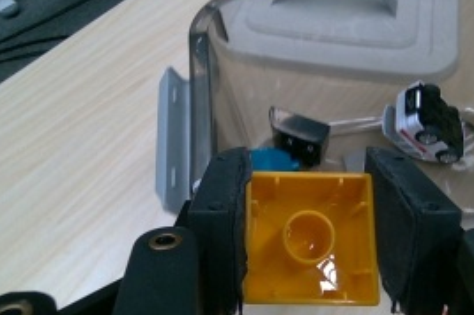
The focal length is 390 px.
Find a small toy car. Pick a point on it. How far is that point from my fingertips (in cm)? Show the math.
Where the fingertips would meet: at (306, 186), depth ~ 11.4 cm
Small toy car: at (421, 126), depth ~ 25.7 cm
Forward = object depth - fingertip depth = 25.7 - 11.4 = 14.3 cm
Right of the fingertips ~ 9.0 cm
Down from the fingertips ~ -3.1 cm
Total distance = sqrt(forward**2 + right**2 + down**2) = sqrt(14.3**2 + 9.0**2 + (-3.1)**2) = 17.2 cm
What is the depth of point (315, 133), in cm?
28.2
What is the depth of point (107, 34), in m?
0.406
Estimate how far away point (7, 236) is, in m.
0.299
